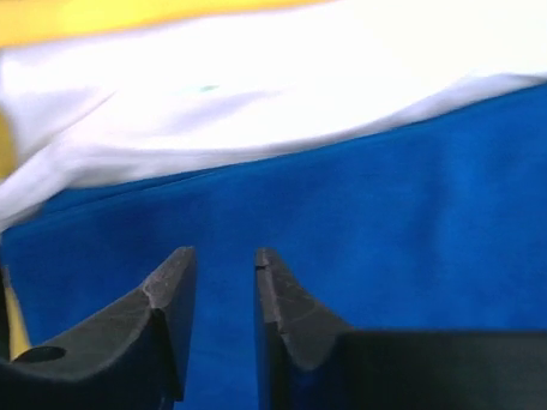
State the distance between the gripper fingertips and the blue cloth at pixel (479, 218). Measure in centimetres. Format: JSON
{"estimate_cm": 13.3}

